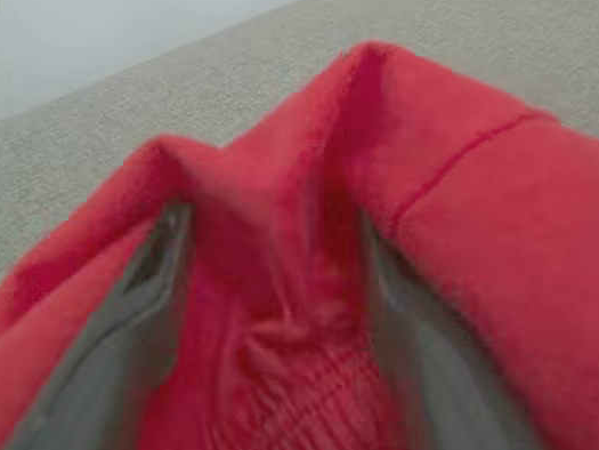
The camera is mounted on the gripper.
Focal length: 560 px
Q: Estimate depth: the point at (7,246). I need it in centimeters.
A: It's roughly 18.4 cm from the lens.
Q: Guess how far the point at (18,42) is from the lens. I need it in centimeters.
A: The depth is 40.1 cm.
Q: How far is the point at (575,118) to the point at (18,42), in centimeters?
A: It's about 38.1 cm.
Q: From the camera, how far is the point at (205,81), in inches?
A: Somewhere near 10.5 in.
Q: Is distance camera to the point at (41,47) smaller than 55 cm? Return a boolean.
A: True
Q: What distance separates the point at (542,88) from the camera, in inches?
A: Depth: 10.3 in.
